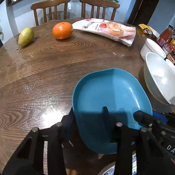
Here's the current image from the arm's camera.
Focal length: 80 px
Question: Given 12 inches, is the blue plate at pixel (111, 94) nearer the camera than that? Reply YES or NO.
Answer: YES.

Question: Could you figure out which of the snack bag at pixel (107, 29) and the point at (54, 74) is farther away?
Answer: The snack bag at pixel (107, 29).

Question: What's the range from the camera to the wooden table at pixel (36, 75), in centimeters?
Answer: 15.0 centimeters.

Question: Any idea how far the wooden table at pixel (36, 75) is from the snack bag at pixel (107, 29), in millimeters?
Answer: 229 millimeters.

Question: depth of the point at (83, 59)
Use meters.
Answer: 0.180 meters.

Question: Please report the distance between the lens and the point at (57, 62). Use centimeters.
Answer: 16.9 centimeters.

